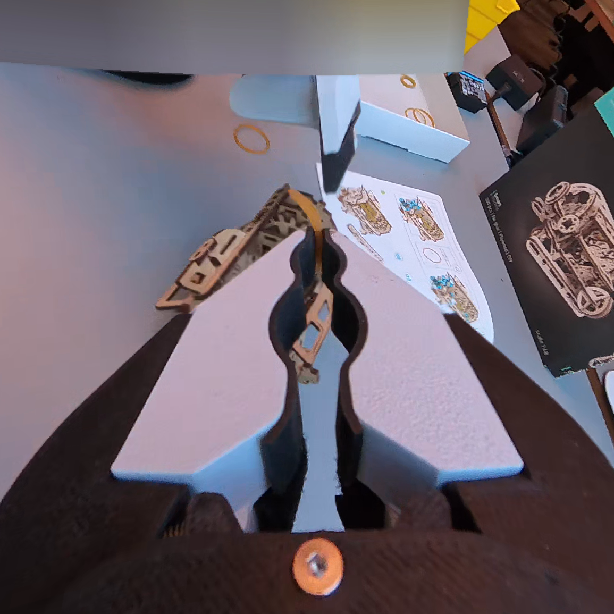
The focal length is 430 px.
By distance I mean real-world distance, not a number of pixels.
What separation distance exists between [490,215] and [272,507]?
0.352m

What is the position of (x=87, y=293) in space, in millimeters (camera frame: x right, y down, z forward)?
(-108, -8, 217)

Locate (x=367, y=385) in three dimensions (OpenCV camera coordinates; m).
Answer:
(0.011, 0.014, 0.080)

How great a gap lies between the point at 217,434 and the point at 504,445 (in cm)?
4.6

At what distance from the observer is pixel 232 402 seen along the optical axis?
0.078 meters

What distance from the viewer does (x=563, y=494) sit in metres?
0.062

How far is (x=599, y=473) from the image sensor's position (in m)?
0.065

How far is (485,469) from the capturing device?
0.066m

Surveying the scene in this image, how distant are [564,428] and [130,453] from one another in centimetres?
7.0

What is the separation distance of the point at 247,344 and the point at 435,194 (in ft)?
1.185

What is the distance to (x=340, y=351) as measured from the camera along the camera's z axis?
275mm

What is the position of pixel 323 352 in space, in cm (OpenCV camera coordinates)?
(1.1, 2.7, 26.9)

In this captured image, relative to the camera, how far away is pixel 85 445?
7.2 centimetres

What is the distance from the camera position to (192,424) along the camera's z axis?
0.244ft

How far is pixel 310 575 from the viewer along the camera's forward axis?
5.6 cm

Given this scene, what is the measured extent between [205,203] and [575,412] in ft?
1.143

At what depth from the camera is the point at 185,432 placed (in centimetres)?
7.3
